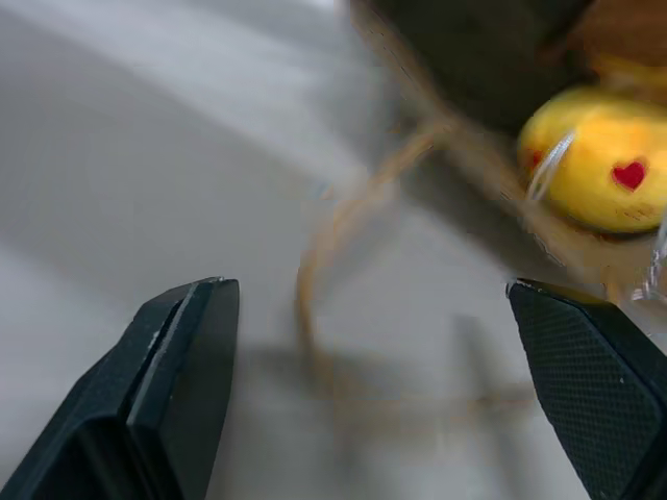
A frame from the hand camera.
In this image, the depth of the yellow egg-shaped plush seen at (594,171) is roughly 14.3 cm.
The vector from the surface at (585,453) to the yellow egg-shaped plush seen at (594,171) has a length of 10.7 cm.
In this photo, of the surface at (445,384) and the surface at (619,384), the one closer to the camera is the surface at (619,384).
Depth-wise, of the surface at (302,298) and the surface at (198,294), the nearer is the surface at (198,294).
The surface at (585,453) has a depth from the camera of 7.1 cm.
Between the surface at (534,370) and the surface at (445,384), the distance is 2.7 cm.
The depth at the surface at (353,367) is 10.5 cm.
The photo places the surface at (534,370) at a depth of 9.0 cm.
